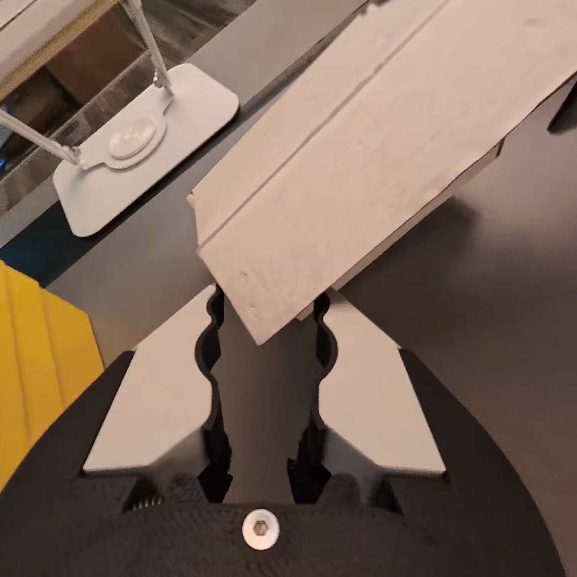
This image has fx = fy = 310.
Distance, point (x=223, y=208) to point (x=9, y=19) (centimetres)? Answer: 20.9 centimeters
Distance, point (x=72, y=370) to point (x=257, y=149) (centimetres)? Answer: 18.6 centimeters
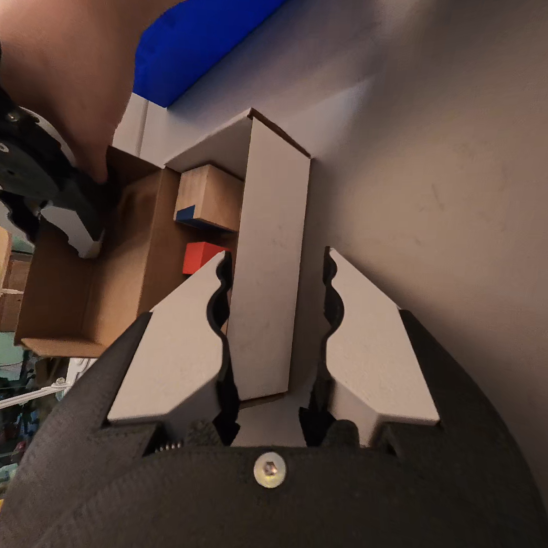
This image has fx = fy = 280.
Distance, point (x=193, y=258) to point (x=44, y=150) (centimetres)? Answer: 9.7 centimeters
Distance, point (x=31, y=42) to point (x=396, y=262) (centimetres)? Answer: 20.7 centimeters
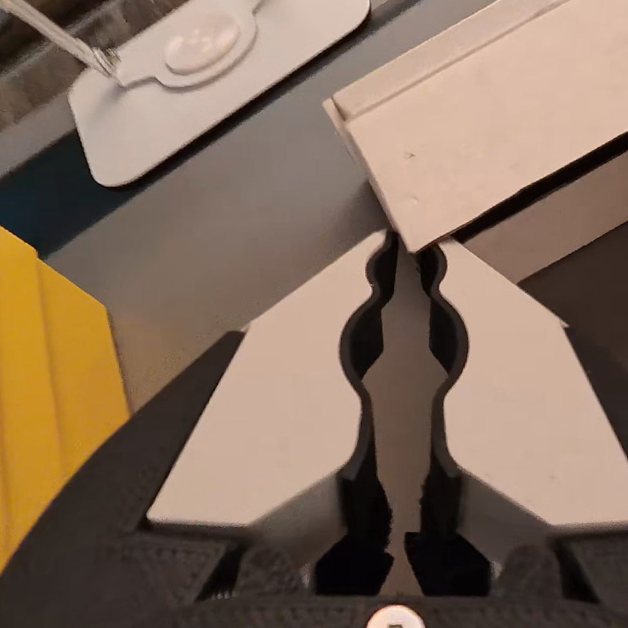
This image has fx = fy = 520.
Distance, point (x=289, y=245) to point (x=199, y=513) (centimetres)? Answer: 21.8 centimeters
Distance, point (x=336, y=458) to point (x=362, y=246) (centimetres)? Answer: 5.9 centimeters
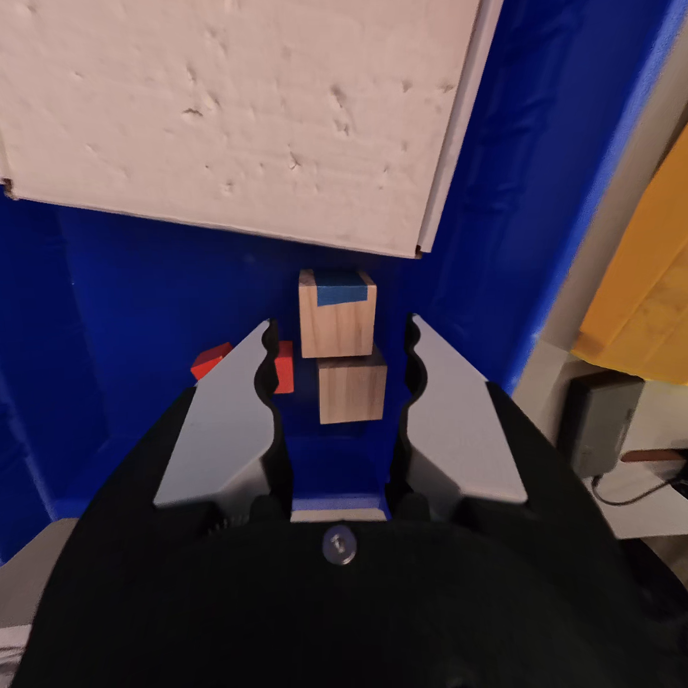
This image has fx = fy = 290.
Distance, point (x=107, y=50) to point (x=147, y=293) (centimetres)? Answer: 10.8 centimeters
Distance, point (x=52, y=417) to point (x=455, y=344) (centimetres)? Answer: 21.1 centimeters
